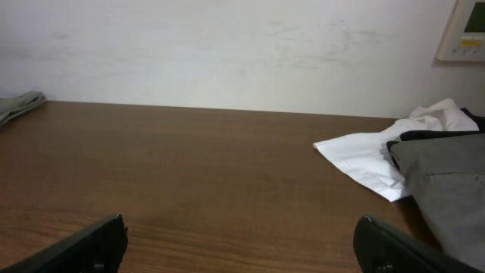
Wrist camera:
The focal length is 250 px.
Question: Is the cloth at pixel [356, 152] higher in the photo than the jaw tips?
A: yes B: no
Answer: A

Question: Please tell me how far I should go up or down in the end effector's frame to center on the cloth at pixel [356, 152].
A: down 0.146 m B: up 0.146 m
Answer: A

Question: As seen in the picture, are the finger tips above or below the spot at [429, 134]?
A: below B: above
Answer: A

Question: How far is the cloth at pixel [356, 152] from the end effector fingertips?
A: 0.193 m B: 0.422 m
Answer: B

